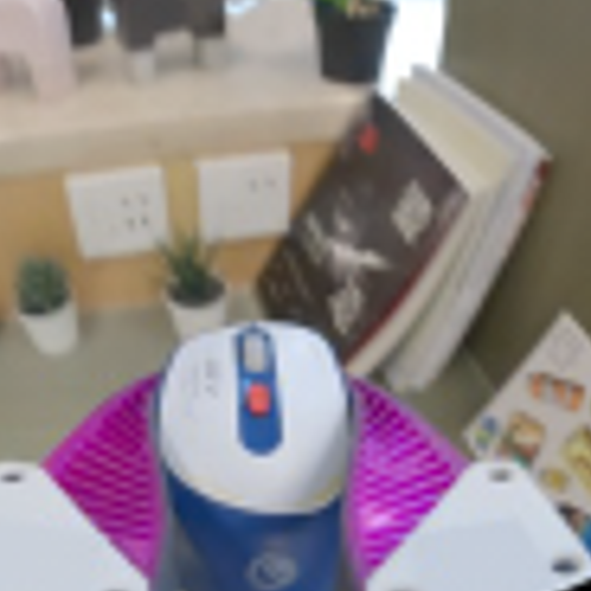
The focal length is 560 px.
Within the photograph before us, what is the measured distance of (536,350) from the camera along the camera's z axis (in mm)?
420

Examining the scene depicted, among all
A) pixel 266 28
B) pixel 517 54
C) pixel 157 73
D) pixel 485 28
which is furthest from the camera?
pixel 266 28

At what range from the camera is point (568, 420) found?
15.11 inches

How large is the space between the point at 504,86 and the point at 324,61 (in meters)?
0.190

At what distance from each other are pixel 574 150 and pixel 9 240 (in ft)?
1.617

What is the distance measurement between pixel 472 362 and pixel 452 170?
9.07 inches

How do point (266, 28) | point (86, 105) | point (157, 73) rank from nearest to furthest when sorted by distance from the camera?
point (86, 105) → point (157, 73) → point (266, 28)

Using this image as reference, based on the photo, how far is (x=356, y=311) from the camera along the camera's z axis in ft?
1.498

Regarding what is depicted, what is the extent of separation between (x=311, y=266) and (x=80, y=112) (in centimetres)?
25.5

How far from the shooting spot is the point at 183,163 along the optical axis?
489mm

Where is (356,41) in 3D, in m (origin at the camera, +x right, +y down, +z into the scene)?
(0.061, -0.235, 0.488)

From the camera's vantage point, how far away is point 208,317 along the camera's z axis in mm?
524

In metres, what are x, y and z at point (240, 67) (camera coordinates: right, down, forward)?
(-0.056, -0.237, 0.552)

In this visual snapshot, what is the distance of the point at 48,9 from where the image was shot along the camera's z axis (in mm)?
420

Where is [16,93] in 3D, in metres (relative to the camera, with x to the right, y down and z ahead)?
(-0.282, -0.194, 0.489)

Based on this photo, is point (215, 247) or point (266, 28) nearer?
point (215, 247)

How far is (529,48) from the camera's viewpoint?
1.208ft

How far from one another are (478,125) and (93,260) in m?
0.375

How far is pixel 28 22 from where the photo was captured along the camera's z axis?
0.417m

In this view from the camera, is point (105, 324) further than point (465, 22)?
Yes

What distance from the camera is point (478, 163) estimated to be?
39.2 centimetres

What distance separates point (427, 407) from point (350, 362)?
10.0 centimetres

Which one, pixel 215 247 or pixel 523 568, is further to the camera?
pixel 215 247
